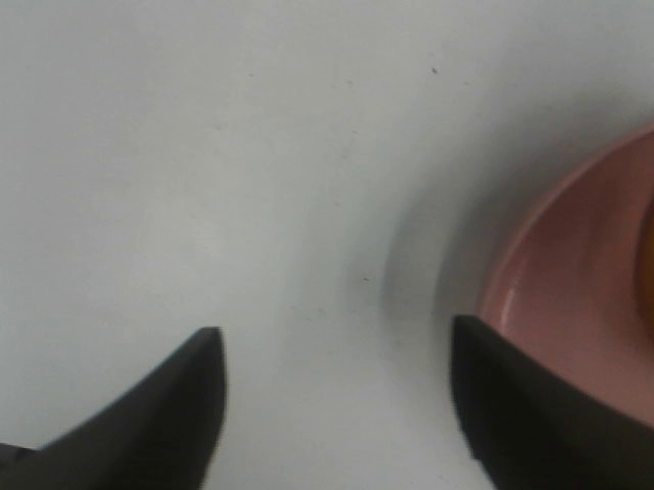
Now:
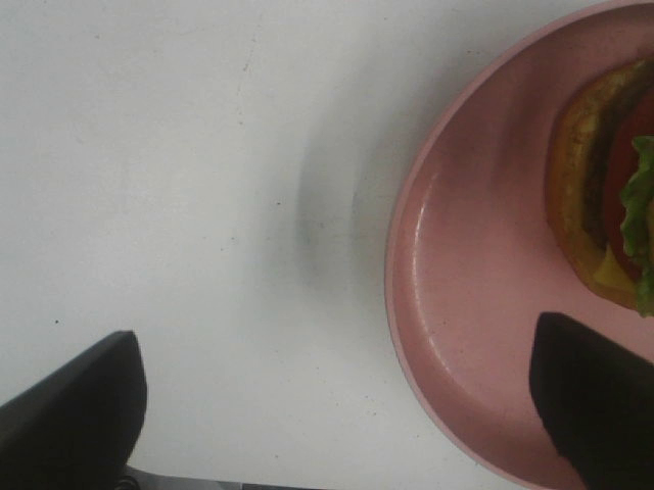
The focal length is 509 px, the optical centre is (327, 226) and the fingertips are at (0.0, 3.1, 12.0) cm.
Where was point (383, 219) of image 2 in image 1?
[468, 300]
